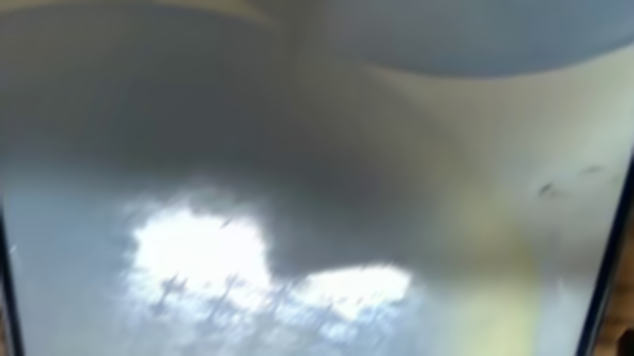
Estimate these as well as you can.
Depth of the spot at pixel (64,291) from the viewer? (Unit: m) In camera coordinates, the spot at pixel (64,291) has a depth of 0.091 metres.
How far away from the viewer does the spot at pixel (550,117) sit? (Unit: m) From where the picture was taken, the spot at pixel (550,117) is about 0.085 metres away.
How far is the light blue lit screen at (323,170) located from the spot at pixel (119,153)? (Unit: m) The 3D distance between the light blue lit screen at (323,170) and the spot at pixel (119,153) comes to 0.025 metres.
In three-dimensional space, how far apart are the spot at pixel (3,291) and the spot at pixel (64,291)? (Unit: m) The Euclidean distance from the spot at pixel (3,291) to the spot at pixel (64,291) measures 0.008 metres.
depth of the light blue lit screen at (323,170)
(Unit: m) The light blue lit screen at (323,170) lies at roughly 0.085 metres from the camera.
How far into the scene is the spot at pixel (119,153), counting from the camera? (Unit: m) By my estimate, the spot at pixel (119,153) is 0.082 metres from the camera.
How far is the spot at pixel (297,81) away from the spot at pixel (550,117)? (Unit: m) A straight line from the spot at pixel (297,81) to the spot at pixel (550,117) would be 0.031 metres long.
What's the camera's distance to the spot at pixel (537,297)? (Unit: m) The camera is separated from the spot at pixel (537,297) by 0.098 metres.
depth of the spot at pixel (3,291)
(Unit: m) Measured from the camera, the spot at pixel (3,291) is 0.090 metres away.
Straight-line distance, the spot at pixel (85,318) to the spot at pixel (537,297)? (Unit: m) As the crow flies, the spot at pixel (85,318) to the spot at pixel (537,297) is 0.062 metres.
